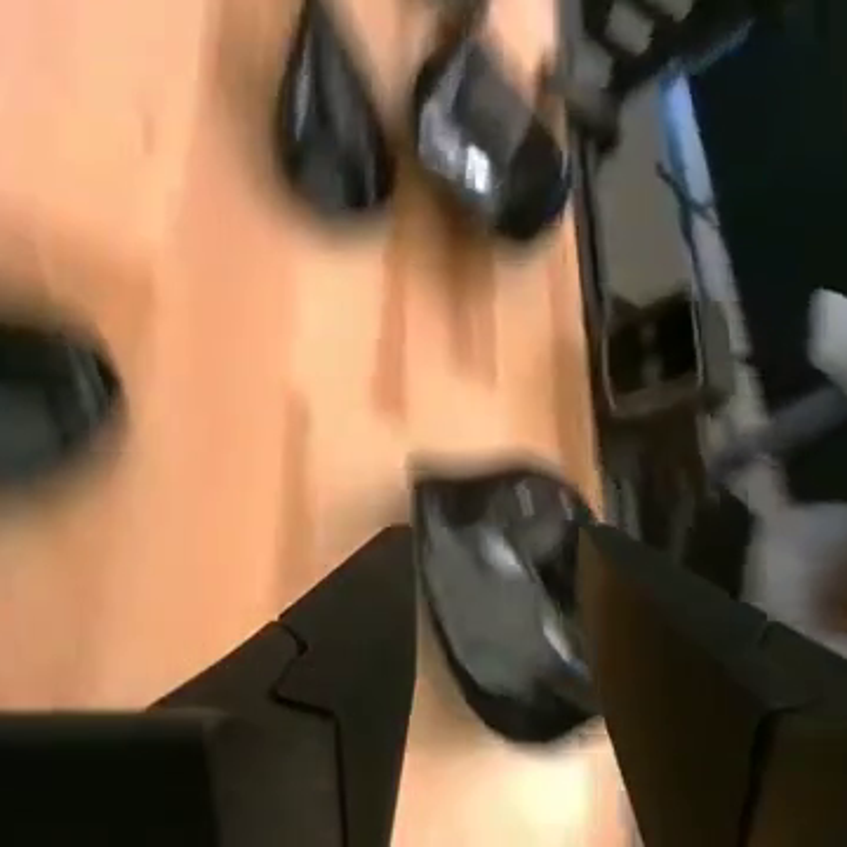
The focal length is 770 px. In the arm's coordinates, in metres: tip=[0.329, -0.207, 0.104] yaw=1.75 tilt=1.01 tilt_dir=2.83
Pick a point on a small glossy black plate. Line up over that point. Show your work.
Small glossy black plate: pixel (497, 598)
Going straight down, the gripper lands at: (207, 682)
Gap right in the image ≈ 0.075 m
Gap up in the image ≈ 0.028 m
Image right, in the arm's axes = (cos(yaw), sin(yaw)) = (cos(1.75), sin(1.75)) = (-0.178, 0.984)
Image up, in the arm's axes = (-sin(yaw), cos(yaw)) = (-0.984, -0.178)
Move = gap right * image right + gap up * image up = 0.075 * (-0.178, 0.984) + 0.028 * (-0.984, -0.178) = (-0.041, 0.069) m
New position = tip + move = (0.329, -0.207) + (-0.041, 0.069) = (0.288, -0.138) m
Distance to move = sqrt((-0.041)^2 + 0.069^2) = 0.080 m
Lined up already (within 0.02 m)? 0.080 >= 0.02, so no
